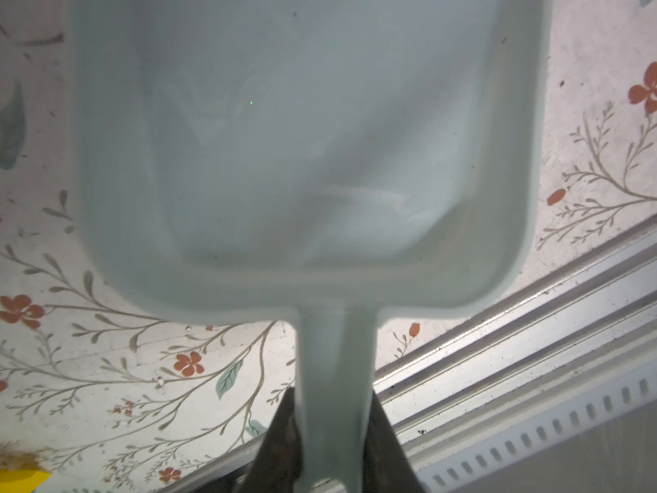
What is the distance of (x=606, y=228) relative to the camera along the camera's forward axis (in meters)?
0.134

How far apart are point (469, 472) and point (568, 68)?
9.44 inches

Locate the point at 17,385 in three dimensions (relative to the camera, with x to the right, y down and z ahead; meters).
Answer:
(-0.164, 0.069, 0.146)

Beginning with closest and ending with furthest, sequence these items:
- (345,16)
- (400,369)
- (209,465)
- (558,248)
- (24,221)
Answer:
(345,16) < (24,221) < (558,248) < (400,369) < (209,465)

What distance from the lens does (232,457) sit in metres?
0.183

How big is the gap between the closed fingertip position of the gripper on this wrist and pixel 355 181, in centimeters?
7.3

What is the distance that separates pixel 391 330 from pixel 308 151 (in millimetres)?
99

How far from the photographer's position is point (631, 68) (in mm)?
107

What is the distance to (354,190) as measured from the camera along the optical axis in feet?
0.327

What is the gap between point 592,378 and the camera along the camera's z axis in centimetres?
17.1

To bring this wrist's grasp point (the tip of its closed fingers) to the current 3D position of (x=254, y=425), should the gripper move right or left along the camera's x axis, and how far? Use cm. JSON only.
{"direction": "left", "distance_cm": 4.4}

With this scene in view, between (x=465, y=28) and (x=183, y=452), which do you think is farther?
(x=183, y=452)

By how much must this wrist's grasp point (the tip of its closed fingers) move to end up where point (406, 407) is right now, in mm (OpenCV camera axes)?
(49, 43, 79)

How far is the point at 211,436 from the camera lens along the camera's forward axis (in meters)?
0.171

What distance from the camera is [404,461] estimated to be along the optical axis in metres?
0.066

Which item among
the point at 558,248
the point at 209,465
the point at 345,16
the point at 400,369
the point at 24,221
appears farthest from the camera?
the point at 209,465

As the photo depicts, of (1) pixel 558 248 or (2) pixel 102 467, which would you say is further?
(2) pixel 102 467

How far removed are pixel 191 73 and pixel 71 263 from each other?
9.7 cm

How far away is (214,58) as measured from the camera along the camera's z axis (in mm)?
87

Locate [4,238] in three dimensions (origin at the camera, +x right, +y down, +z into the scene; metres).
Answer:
(-0.136, -0.003, 0.116)

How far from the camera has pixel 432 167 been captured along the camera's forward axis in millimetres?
101

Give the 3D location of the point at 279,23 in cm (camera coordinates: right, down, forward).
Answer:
(-1.6, -6.6, 8.8)

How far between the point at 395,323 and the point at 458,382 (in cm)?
6.2

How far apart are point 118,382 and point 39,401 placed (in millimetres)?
46

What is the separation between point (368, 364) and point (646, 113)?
0.150 metres

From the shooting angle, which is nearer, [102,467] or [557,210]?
[557,210]

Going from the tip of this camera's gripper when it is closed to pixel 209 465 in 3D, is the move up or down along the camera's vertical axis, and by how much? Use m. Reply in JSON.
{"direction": "down", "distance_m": 0.084}
